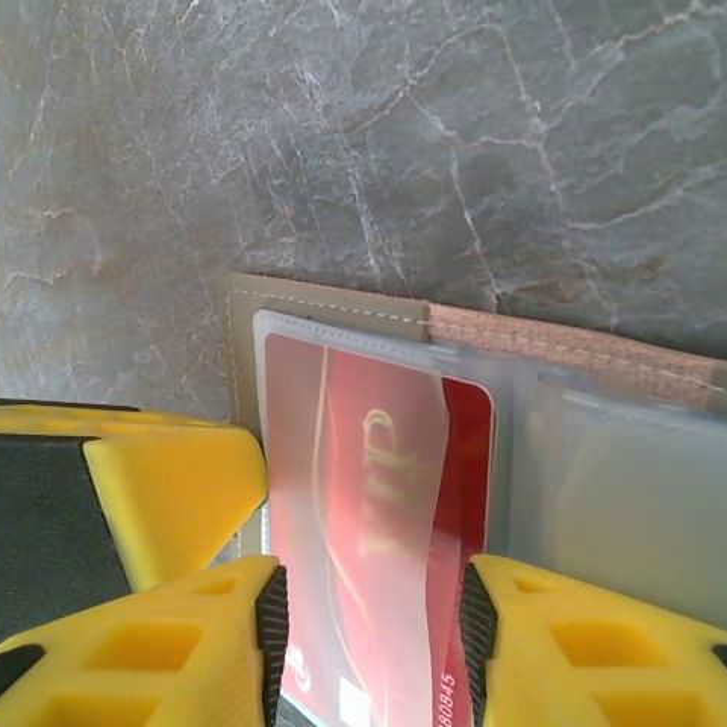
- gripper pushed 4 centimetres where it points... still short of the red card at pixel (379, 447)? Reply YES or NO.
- NO.
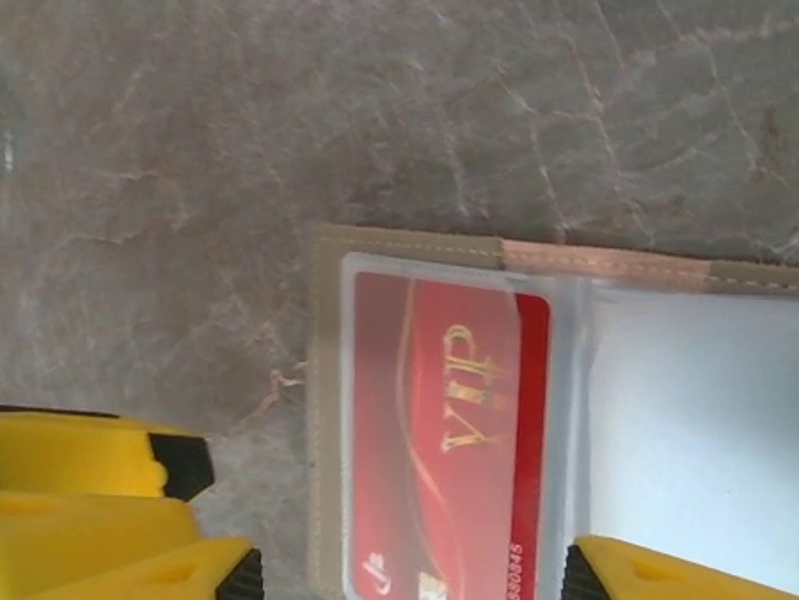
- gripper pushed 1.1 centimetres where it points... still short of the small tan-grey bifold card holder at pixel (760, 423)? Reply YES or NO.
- YES.
